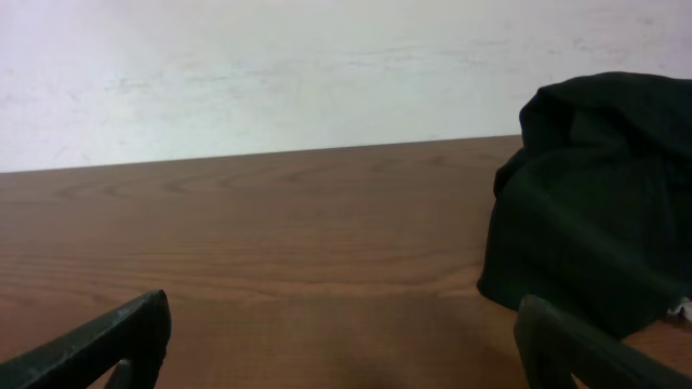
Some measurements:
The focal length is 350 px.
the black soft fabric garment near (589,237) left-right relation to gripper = right
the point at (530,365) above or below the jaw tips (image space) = below
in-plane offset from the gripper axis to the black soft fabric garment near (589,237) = right by 0.176 m, down by 0.061 m
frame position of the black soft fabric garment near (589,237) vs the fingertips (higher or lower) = higher
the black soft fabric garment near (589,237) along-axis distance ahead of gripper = 0.143 m
